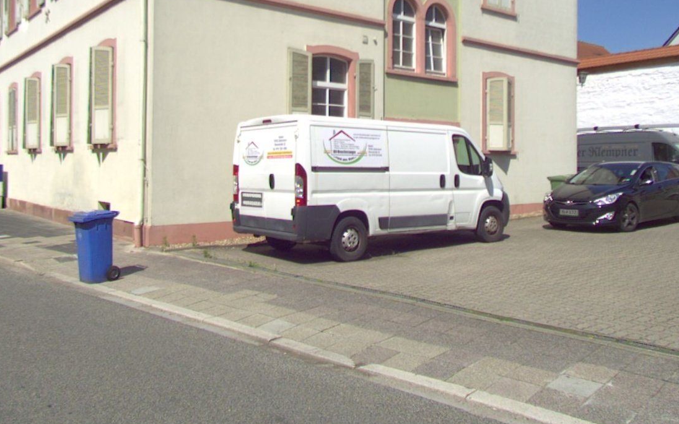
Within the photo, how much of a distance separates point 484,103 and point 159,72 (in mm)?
8875

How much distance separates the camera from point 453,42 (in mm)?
15213

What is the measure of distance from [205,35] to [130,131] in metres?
2.18

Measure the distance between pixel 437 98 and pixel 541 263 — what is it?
669 centimetres

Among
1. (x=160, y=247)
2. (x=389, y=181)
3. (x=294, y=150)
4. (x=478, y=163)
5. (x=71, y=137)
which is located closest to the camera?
(x=294, y=150)

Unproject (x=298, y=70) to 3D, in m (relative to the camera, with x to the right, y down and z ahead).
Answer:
(-0.81, -2.75, 12.10)

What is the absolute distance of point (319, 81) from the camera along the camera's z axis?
41.6 ft

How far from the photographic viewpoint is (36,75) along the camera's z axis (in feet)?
53.5

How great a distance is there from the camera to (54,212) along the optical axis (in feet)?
49.2

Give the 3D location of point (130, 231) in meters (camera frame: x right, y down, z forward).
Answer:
(-3.72, 0.33, 10.99)

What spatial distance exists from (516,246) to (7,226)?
1186 cm

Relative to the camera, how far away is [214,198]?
36.7ft

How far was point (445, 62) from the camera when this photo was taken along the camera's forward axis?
50.1ft

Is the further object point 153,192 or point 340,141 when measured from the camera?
point 153,192

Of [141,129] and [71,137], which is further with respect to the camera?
[71,137]

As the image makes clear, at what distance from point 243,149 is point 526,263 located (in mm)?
4755

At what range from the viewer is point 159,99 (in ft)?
34.1

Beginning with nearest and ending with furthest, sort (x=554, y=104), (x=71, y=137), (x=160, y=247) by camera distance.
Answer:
1. (x=160, y=247)
2. (x=71, y=137)
3. (x=554, y=104)

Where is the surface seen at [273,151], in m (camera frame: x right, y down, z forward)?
(-1.00, -0.91, 9.36)

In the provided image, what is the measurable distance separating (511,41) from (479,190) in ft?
22.8

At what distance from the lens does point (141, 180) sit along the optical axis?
10.5 meters

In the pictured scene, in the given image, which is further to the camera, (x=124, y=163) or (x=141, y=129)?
(x=124, y=163)

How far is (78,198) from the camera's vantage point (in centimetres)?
1349
